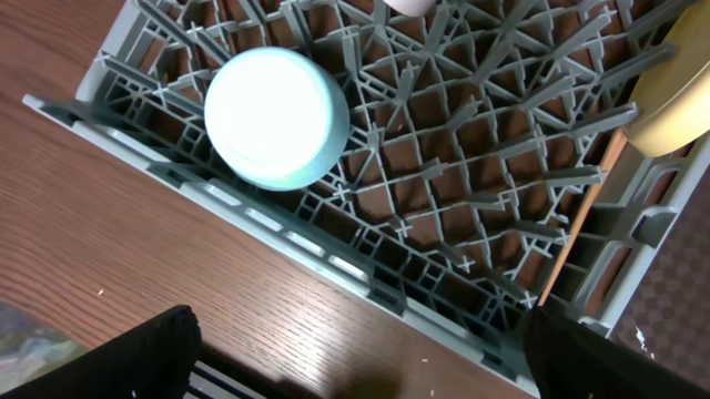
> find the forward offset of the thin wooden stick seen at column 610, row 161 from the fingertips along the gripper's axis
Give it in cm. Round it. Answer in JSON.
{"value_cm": 24}
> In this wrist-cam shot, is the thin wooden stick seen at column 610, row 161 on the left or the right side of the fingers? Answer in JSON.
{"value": "right"}
